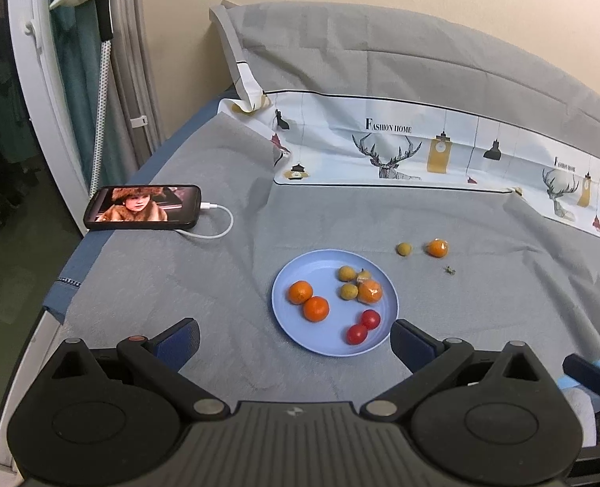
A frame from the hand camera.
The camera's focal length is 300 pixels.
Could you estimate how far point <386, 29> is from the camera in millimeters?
Looks like 552 millimetres.
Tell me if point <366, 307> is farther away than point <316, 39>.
No
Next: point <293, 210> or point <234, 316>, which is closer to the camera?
That would be point <234, 316>.
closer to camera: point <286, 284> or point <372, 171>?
Point <286, 284>, it seems.
